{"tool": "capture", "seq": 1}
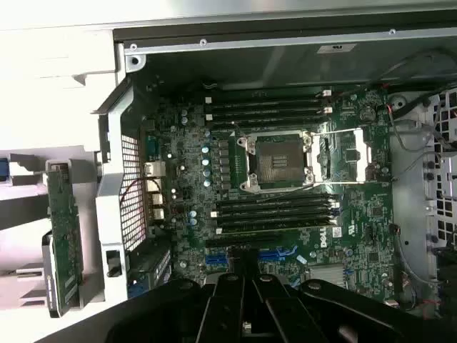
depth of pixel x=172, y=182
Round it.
0.35 meters from the camera.
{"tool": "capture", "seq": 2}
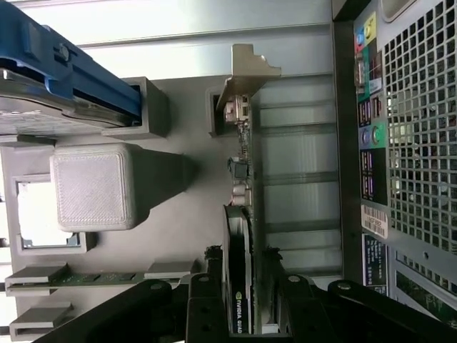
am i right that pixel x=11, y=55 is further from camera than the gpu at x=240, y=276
Nope
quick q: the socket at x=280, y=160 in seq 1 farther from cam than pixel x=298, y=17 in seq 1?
Yep
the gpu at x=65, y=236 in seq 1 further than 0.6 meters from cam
Nope
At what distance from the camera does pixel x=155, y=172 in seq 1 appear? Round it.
I'd estimate 0.32 meters.
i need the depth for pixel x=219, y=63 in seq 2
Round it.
Somewhere near 0.23 meters.
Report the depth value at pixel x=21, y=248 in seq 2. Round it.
Somewhere near 0.22 meters.
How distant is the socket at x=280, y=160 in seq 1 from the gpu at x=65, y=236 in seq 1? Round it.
roughly 0.26 meters
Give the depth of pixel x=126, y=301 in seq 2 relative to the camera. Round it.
I'd estimate 0.09 meters.
